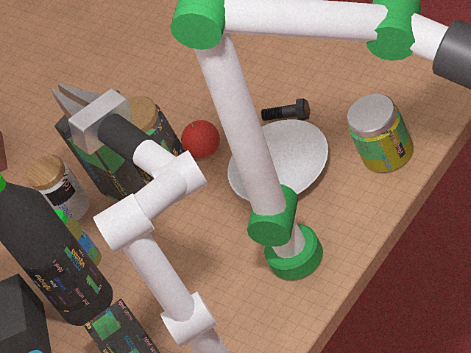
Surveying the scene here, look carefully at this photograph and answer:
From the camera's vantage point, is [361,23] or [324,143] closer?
[361,23]

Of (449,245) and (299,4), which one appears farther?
(449,245)

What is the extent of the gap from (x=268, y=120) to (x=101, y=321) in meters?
0.456

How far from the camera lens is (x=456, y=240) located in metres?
2.801

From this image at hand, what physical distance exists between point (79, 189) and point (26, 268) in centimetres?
25.4

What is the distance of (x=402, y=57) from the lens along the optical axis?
173.6cm

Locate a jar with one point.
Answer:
(59, 186)

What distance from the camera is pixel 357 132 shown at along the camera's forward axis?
2.012 metres

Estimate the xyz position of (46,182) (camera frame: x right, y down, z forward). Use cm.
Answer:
(-29.7, 1.0, 216.4)

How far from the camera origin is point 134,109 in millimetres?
2173

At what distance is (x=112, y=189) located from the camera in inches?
86.47

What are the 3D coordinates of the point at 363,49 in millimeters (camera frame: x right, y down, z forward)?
(210, -208, 2249)

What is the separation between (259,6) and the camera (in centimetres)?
164.3

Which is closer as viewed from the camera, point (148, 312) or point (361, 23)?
point (361, 23)

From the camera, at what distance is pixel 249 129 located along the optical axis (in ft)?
5.824

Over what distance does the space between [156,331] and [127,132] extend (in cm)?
35.6

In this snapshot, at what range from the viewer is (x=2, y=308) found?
2.055 meters

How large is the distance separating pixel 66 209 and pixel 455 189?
995 millimetres
